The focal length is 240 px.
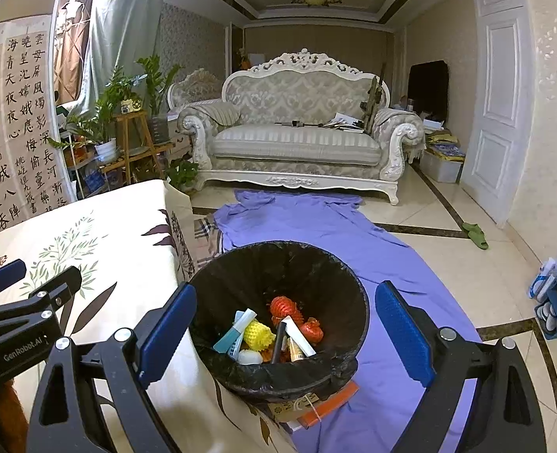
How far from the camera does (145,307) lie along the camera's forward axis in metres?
0.225

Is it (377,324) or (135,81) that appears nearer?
(377,324)

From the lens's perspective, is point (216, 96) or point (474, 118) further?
point (216, 96)

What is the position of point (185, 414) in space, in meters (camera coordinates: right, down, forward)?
(-0.074, 0.149, 0.138)

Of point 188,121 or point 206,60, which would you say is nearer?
point 188,121

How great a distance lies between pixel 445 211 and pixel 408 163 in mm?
1214

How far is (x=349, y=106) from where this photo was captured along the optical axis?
6.452ft

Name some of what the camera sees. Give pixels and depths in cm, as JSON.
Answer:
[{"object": "bin", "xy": [325, 279], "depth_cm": 41.0}]

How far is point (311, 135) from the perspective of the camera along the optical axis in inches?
64.11

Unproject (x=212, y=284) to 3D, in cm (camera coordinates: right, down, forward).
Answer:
(-11.2, 9.8, 39.0)

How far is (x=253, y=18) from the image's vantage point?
3.926 m

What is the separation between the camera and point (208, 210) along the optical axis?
66.52 inches

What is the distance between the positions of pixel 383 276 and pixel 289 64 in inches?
84.35

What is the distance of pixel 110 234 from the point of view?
0.340 m

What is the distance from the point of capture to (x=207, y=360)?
26.9cm

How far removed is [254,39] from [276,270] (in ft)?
19.584

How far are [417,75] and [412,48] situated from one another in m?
0.815

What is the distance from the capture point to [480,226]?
1.441 meters
